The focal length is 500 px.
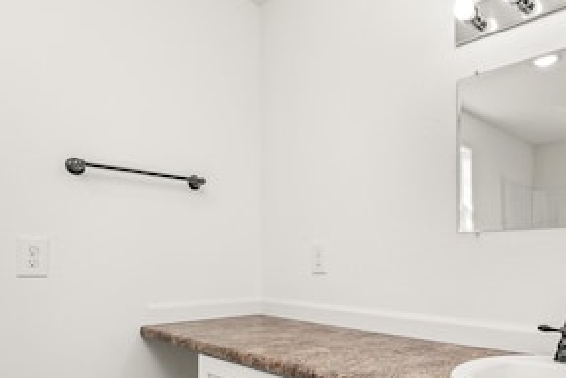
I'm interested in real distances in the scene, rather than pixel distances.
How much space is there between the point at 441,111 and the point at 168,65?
1182 mm

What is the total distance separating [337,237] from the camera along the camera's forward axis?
6.66 ft

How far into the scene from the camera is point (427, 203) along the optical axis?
1685 millimetres

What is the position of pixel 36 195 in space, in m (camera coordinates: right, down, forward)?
(-0.81, 0.05, 1.91)

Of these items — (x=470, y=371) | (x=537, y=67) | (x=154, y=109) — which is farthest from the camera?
(x=154, y=109)

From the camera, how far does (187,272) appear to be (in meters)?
2.21

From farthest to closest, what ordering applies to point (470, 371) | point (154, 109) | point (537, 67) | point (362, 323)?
point (154, 109)
point (362, 323)
point (537, 67)
point (470, 371)

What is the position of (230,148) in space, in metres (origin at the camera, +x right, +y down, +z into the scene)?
(-0.21, -0.17, 2.42)

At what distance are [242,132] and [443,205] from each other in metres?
1.14

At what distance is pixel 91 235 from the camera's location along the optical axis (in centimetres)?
200

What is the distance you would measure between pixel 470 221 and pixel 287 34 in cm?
133

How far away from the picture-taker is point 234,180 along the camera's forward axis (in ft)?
7.92

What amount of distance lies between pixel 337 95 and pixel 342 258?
673mm

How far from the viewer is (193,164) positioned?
229cm

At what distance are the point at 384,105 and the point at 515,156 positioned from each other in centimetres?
60

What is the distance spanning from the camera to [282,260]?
231cm

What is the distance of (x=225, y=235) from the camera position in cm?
233

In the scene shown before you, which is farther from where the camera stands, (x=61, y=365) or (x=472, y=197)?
(x=61, y=365)

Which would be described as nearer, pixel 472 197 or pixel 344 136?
pixel 472 197

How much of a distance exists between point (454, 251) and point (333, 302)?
2.04 ft

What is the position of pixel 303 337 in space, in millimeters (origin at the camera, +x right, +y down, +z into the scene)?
(82, 521, 1692)

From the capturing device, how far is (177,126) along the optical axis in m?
2.27

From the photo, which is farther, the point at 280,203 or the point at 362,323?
the point at 280,203
